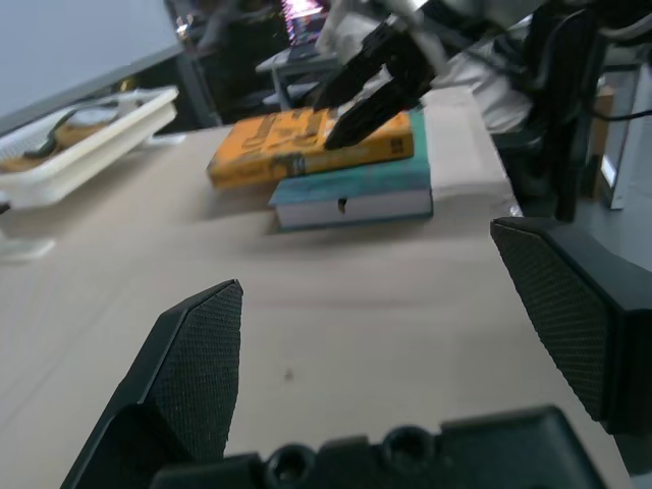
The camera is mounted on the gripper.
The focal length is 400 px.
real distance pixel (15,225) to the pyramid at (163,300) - no pyramid in this image
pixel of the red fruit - not in the image
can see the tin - no
